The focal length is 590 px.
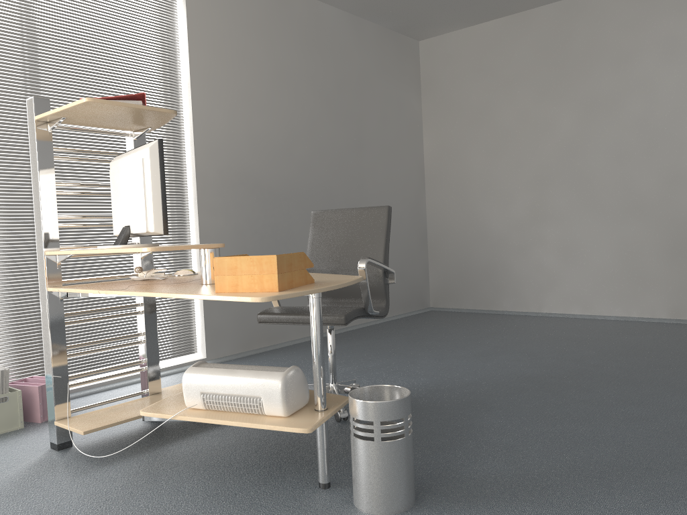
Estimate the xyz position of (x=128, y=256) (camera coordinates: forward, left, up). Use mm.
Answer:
(3931, 1421, 7)

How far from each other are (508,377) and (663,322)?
240 centimetres

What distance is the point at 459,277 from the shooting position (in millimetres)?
6446

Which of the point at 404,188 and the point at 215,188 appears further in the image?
the point at 404,188

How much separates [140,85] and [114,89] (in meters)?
0.21

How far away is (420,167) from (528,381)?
11.8 feet

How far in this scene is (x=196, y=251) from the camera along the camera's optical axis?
170 inches

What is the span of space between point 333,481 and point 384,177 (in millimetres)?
4224

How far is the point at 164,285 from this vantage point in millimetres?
2352

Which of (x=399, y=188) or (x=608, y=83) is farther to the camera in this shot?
(x=399, y=188)

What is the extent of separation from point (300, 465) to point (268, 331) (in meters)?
2.49

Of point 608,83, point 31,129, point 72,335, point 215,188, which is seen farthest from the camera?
point 608,83

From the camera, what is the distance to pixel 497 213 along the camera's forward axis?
20.1 feet

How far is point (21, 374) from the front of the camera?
3403mm

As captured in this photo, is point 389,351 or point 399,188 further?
point 399,188

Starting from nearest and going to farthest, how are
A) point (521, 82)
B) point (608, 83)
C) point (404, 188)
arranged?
point (608, 83)
point (521, 82)
point (404, 188)

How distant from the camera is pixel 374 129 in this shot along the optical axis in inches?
233

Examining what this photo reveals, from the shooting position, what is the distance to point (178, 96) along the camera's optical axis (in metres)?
4.24

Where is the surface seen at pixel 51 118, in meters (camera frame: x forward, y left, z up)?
(2.55, 1.25, 0.60)

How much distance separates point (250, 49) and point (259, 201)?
1.19 meters

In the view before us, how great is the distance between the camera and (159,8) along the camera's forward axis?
13.6 ft

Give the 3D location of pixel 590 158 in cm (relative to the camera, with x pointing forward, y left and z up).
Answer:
(550, -229, 91)

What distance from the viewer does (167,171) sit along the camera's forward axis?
417 cm
